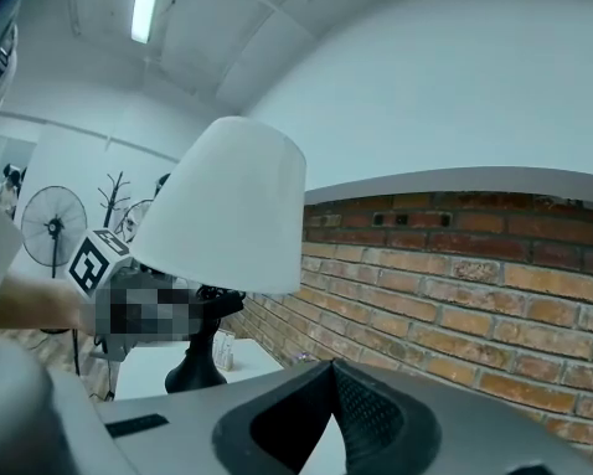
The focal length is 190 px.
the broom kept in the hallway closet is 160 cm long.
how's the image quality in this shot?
it's a bit soft with a cool tint and wide-angle distortion, and one patch is pixelated.
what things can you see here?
a lamp with a white shade and dark base, a white table, a brick wall, a standing fan, a coat rack, a black and white marker cube and the gripper's dark fingers.
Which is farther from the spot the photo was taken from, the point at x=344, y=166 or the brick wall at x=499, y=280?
the point at x=344, y=166
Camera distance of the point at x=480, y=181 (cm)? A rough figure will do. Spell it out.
twenty-six centimetres
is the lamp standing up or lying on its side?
standing up, a bit tilted in view
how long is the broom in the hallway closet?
160 cm
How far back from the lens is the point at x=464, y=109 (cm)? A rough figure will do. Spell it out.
twenty-six centimetres
